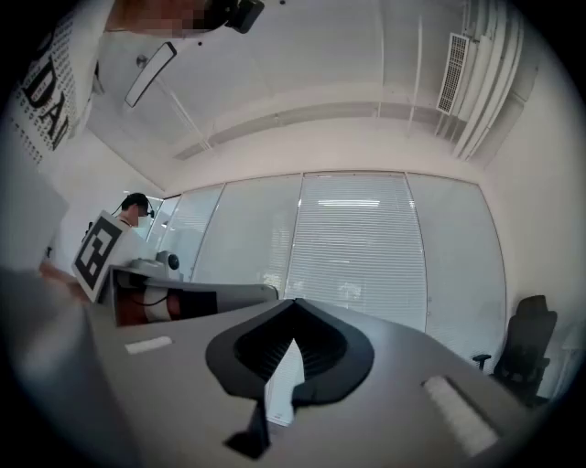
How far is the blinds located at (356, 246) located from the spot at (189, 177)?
approximately 2533 millimetres
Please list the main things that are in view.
A person, a black chair, window blinds, a black-and-white marker, and gripper parts
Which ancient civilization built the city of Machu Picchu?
Machu Picchu was built by the Inca civilization in the fifteenth century.
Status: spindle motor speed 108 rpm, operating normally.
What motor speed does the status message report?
108 rpm
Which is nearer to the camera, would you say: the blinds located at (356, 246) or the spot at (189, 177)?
the blinds located at (356, 246)
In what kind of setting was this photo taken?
An indoor room resembling an office
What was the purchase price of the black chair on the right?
The price of the chair cannot be determined from the photo.
